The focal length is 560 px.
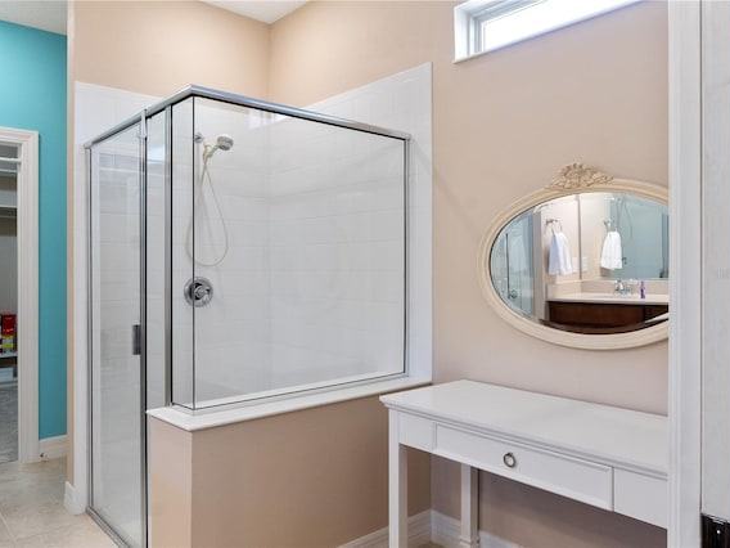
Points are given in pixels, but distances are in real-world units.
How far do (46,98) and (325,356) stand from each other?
2540 millimetres

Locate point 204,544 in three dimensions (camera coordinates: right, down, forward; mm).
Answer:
(-552, 932, 1897)

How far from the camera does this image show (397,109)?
2735 mm

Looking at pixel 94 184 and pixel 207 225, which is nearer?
pixel 207 225

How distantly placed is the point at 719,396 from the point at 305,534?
186cm

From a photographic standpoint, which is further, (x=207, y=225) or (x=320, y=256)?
(x=320, y=256)

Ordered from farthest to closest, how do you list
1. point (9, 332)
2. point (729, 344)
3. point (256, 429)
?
point (9, 332), point (256, 429), point (729, 344)

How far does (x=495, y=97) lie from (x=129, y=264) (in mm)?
1793

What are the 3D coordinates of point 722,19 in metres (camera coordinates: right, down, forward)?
(0.39, -0.28, 0.62)

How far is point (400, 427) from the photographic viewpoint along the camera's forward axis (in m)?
2.04

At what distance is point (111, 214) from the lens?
268 cm

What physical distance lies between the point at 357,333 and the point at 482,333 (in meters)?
0.67

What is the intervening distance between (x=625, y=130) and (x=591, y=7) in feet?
1.93

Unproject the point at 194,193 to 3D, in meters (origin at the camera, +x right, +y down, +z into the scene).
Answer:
(-0.70, -0.33, 2.26)

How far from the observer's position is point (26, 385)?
346 centimetres

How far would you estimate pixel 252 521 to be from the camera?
2009mm

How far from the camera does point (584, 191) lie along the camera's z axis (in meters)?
2.05

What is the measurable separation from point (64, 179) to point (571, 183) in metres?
3.14

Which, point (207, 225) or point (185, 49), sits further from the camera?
point (185, 49)

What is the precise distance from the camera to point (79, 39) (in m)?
2.71

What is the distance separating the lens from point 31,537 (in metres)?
2.52

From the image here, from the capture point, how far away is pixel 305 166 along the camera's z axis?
9.29 feet

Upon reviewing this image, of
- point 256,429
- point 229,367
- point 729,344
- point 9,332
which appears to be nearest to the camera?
point 729,344
